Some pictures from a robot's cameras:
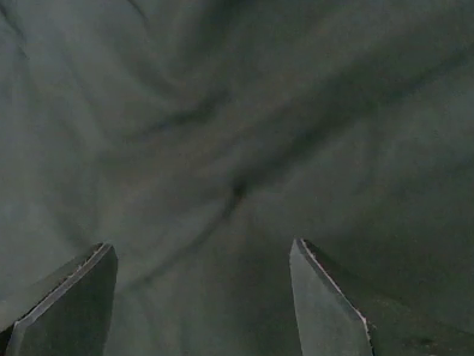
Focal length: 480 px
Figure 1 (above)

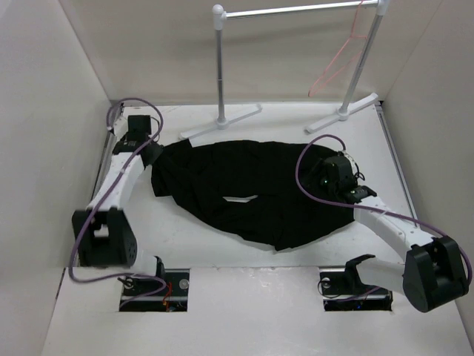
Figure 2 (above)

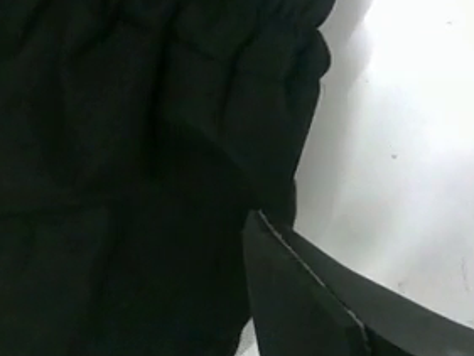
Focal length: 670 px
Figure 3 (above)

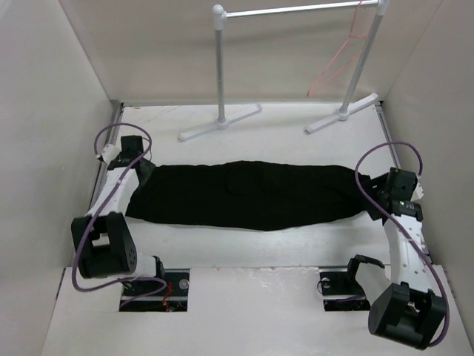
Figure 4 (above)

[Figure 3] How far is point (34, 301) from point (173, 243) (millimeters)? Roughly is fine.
approx. 52 millimeters
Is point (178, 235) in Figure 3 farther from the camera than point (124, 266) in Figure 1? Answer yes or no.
no
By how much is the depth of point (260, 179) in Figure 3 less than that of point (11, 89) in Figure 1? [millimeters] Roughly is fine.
112 millimeters
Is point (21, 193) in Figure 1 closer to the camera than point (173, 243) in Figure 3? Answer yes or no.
no
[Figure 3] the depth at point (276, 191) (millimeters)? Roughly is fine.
approx. 208 millimeters
